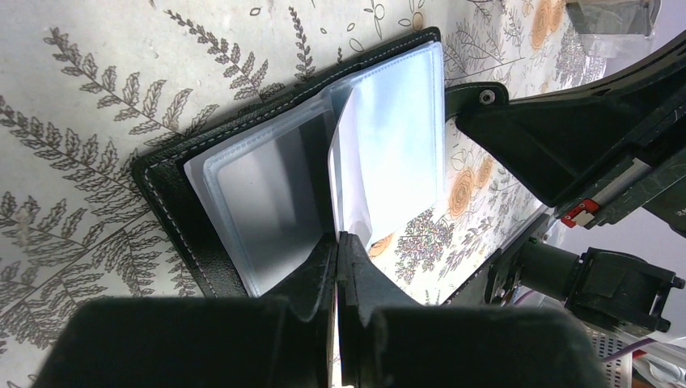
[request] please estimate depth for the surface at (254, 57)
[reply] It's roughly 11.9 cm from the lens.
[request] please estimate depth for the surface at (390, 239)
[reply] It's roughly 21.9 cm from the lens.
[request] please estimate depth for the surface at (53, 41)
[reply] It's roughly 8.1 cm from the lens.
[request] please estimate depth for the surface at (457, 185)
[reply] It's roughly 27.0 cm from the lens.
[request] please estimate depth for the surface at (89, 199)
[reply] It's roughly 9.5 cm from the lens.
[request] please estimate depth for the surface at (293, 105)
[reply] It's roughly 13.1 cm from the lens.
